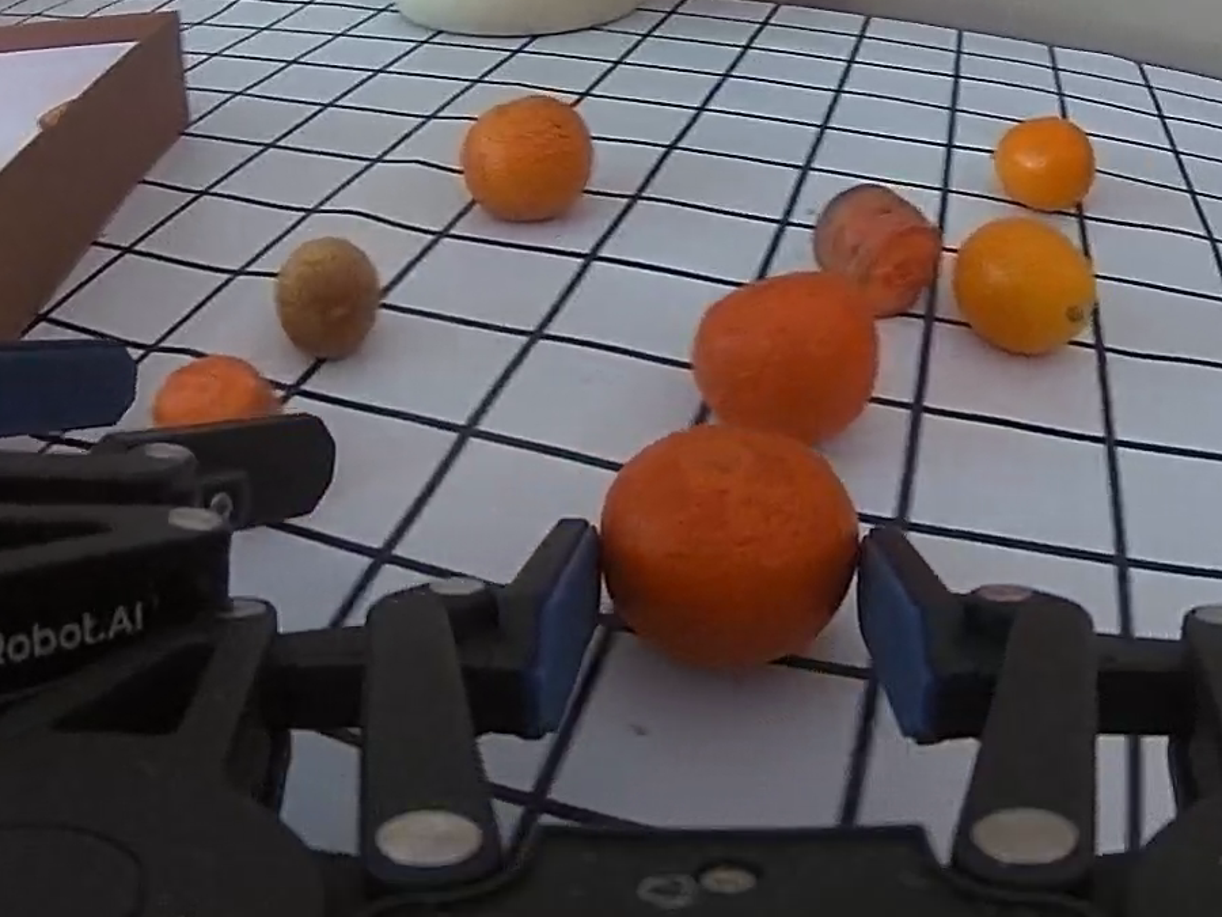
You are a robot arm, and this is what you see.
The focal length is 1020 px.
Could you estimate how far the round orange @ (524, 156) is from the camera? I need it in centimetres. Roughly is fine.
Close to 28 centimetres.
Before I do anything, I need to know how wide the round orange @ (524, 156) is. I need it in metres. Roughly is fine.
About 0.04 metres.
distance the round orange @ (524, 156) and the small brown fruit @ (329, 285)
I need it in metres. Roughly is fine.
Looks like 0.08 metres.
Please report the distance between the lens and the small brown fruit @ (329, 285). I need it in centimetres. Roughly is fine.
Close to 22 centimetres.
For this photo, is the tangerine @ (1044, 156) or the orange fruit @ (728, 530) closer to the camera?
Going with the orange fruit.
